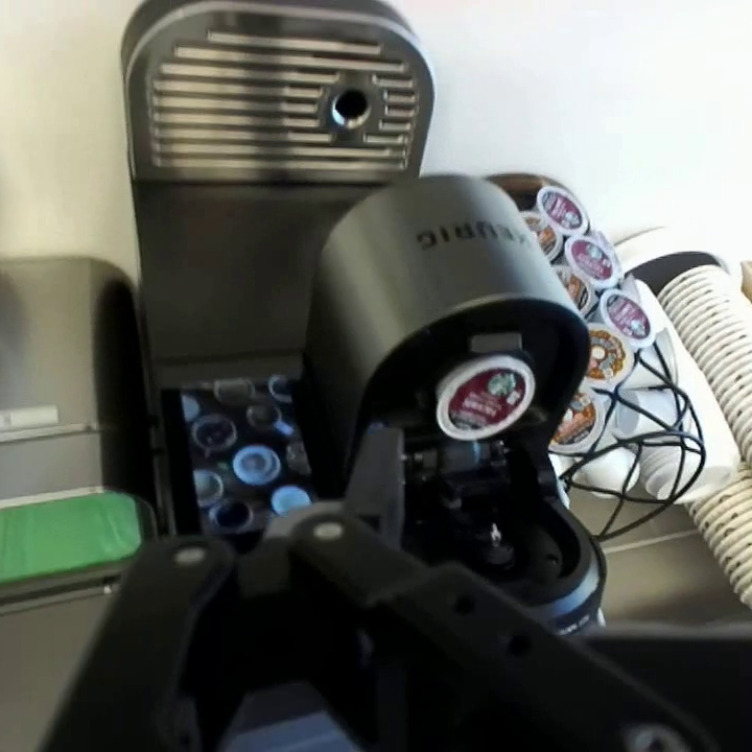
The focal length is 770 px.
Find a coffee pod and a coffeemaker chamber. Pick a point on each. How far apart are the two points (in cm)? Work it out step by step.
Coffee pod: pixel (486, 397), depth ≈ 36.4 cm
Coffeemaker chamber: pixel (555, 366), depth ≈ 39.1 cm
Gap in the image plane ≈ 3.9 cm
Depth gap = 39.1 − 36.4 = 2.7 cm
Total distance = √(gap in the image plane² + depth gap²) = √(3.9² + 2.7²) = 4.7 cm
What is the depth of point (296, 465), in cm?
39.0
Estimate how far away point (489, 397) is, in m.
0.364
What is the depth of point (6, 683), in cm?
48.7
